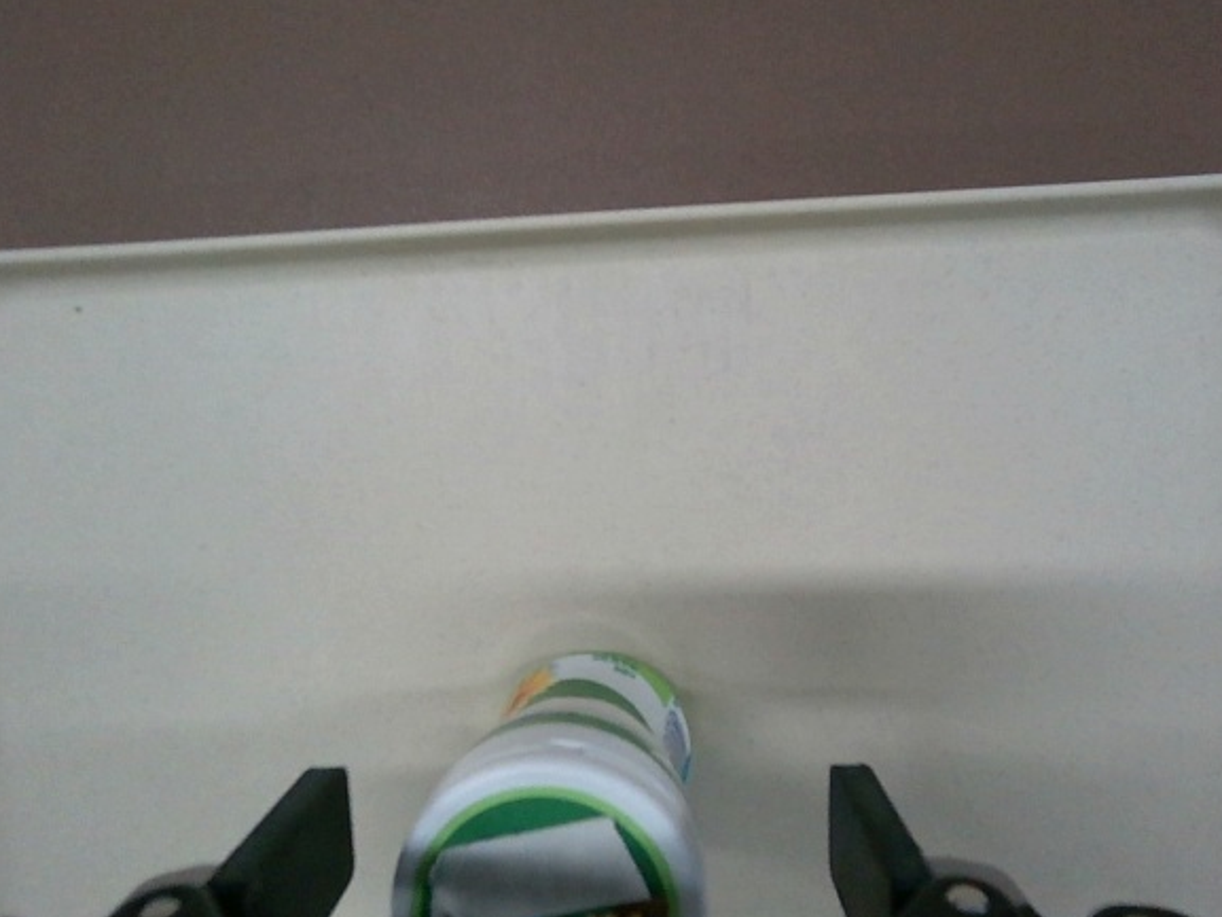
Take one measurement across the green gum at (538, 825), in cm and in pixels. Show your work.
Physical size ~ 4.5 cm
Endpoints: (414, 825), (691, 825)
Size in the image = 691 - 414 = 277 px
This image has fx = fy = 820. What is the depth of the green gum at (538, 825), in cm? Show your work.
Depth = focal length * physical size / size in the image = 820 * 4.5 / 277 = 13.3 cm
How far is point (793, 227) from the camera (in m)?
0.21
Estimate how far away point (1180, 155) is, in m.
0.21
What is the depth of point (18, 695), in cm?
22.9
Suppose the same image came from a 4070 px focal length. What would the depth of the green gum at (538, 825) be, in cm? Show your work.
Depth = focal length * physical size / size in the image = 4070 * 4.5 / 277 = 66.1 cm
